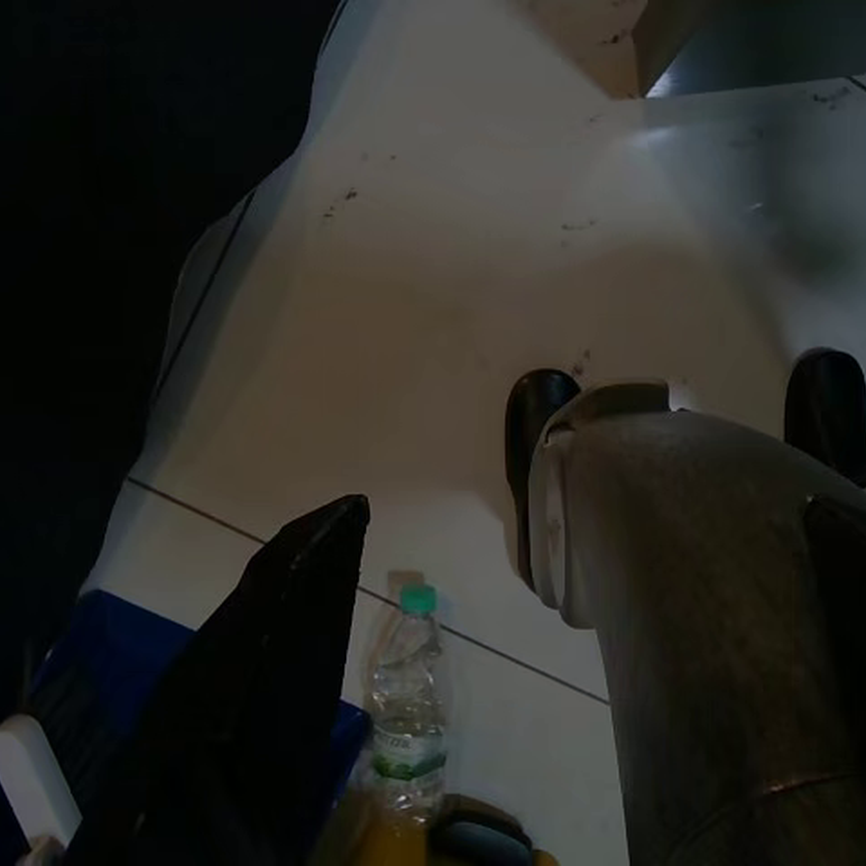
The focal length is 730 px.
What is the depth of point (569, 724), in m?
0.63
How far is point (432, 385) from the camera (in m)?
0.59
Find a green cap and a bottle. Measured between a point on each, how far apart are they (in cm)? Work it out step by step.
Green cap: pixel (417, 599), depth ≈ 58.6 cm
Bottle: pixel (410, 756), depth ≈ 56.6 cm
Difference in the image plane ≈ 12.0 cm
Depth difference = 58.6 - 56.6 = 2.0 cm
Distance = √(difference in the image plane² + depth difference²) = √(12.0² + 2.0²) = 12.2 cm
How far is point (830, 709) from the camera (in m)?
0.10
